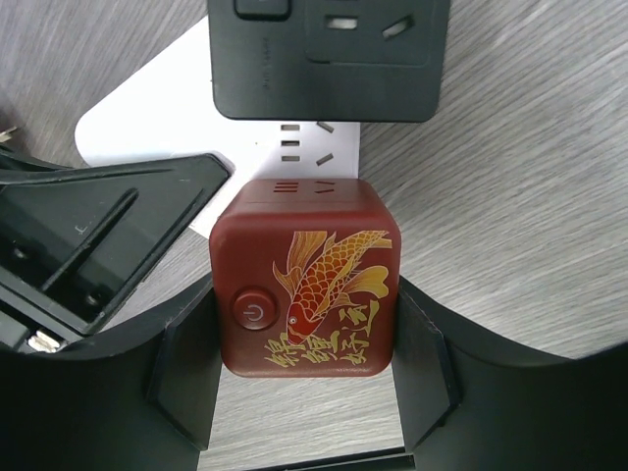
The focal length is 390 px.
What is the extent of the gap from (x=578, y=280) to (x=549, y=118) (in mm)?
74

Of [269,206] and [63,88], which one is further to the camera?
[63,88]

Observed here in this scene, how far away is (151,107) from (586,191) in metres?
0.183

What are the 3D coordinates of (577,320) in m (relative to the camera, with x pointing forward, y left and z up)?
(0.179, -0.123, -0.040)

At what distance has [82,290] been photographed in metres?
0.148

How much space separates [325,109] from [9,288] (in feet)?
0.415

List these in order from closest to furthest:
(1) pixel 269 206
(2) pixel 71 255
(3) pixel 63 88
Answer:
(1) pixel 269 206 < (2) pixel 71 255 < (3) pixel 63 88

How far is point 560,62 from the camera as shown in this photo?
5.73 inches

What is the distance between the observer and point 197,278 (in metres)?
0.280

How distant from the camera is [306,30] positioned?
0.098 m

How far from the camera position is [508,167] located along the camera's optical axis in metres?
0.167

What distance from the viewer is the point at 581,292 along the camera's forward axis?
17.4cm

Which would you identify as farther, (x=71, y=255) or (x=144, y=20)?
(x=144, y=20)

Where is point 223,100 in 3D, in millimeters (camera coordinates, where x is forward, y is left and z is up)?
(111, 27, 39)

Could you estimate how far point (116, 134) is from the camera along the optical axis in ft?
0.528

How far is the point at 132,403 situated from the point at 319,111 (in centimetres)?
8.4

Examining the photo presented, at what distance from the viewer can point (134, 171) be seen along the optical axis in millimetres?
149

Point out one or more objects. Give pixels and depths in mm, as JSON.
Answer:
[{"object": "red cube plug", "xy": [304, 289], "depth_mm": 113}, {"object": "black adapter", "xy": [329, 54], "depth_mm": 101}]
